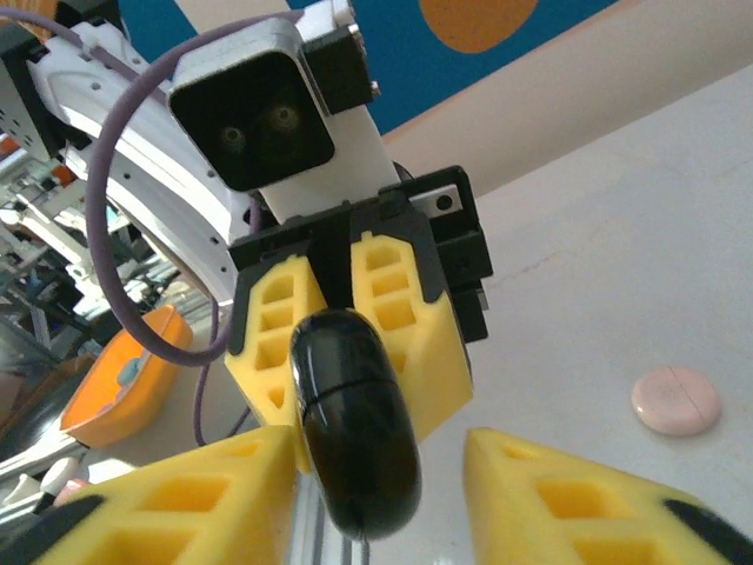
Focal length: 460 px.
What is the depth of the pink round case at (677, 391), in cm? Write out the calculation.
True size: about 4.6 cm
Opposite edges: (674, 435), (679, 367)
Size in pixels = sqrt((679 - 674)^2 + (435 - 367)^2) = 68 px
Depth = focal length * true size / size in pixels = 460 * 4.6 / 68 = 31.1 cm
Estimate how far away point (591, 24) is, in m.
0.601
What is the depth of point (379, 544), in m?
0.357
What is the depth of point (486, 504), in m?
0.077
